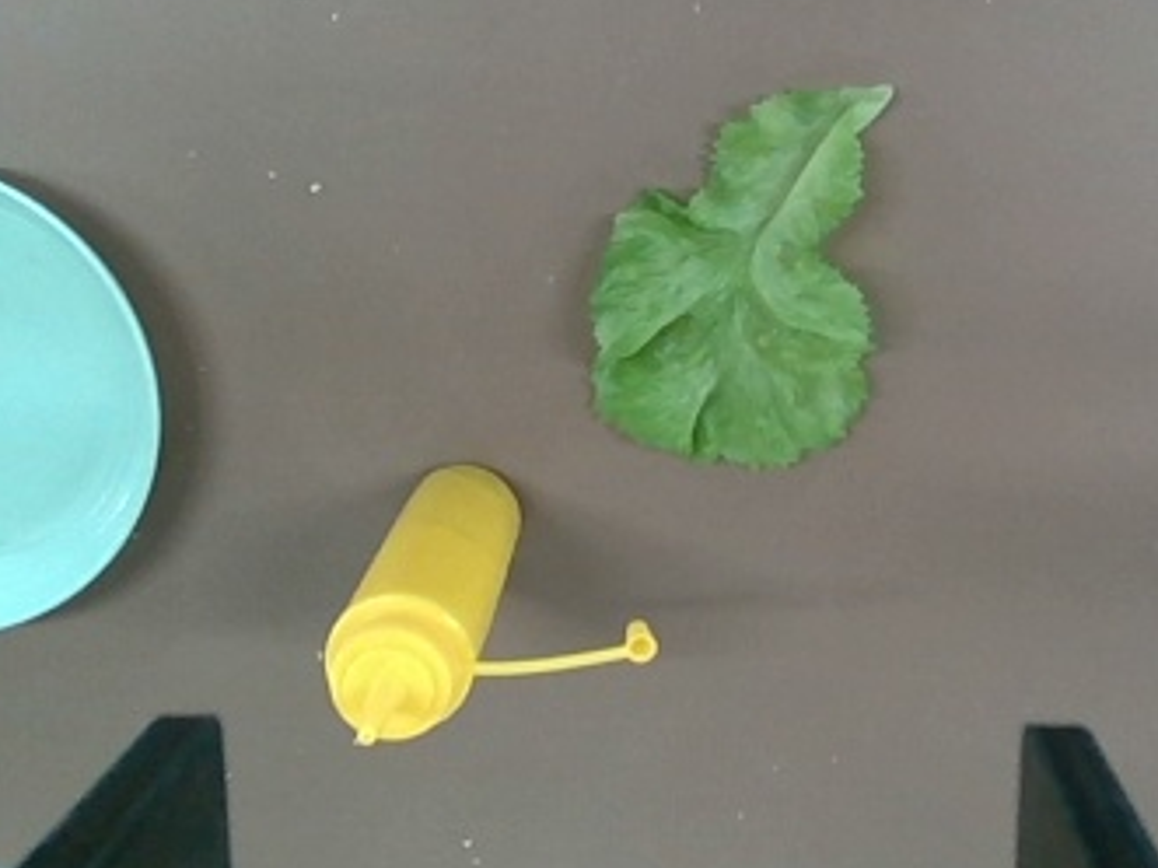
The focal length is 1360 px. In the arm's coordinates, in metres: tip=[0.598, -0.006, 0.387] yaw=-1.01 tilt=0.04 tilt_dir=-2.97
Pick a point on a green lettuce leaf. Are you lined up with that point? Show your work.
Green lettuce leaf: at (739, 292)
Going straight down, the gripper lands at: (703, 273)
Gap right in the picture ≈ 0.014 m
Gap up in the picture ≈ -0.009 m
Picture right, in the arm's axes = (cos(yaw), sin(yaw)) = (cos(-1.01), sin(-1.01)) = (0.532, -0.847)
Picture up, in the arm's axes = (-sin(yaw), cos(yaw)) = (0.847, 0.532)
Move = gap right × picture right + gap up × picture up = 0.014 × (0.532, -0.847) + (-0.009) × (0.847, 0.532) = (0.000, -0.017) m
Goal = tip + move = (0.598, -0.006) + (0.000, -0.017) = (0.598, -0.023) m
Length of the move = √(0.000² + (-0.017)²) = 0.017 m
Lined up (within 0.02 m)? 0.017 < 0.02, so yes
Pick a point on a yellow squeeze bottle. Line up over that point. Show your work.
Yellow squeeze bottle: at (428, 603)
Going straight down, the gripper lands at: (703, 273)
Gap right in the picture ≈ -0.087 m
Gap up in the picture ≈ -0.088 m
Picture right, in the arm's axes = (cos(yaw), sin(yaw)) = (cos(-1.01), sin(-1.01)) = (0.532, -0.847)
Picture up, in the arm's axes = (-sin(yaw), cos(yaw)) = (0.847, 0.532)
Move = gap right × picture right + gap up × picture up = -0.087 × (0.532, -0.847) + (-0.088) × (0.847, 0.532) = (-0.121, 0.027) m
Goal = tip + move = (0.598, -0.006) + (-0.121, 0.027) = (0.477, 0.021) m
Length of the move = √((-0.121)² + 0.027²) = 0.124 m
Lined up to begin with (within 0.02 m)? 0.124 ≥ 0.02, so no
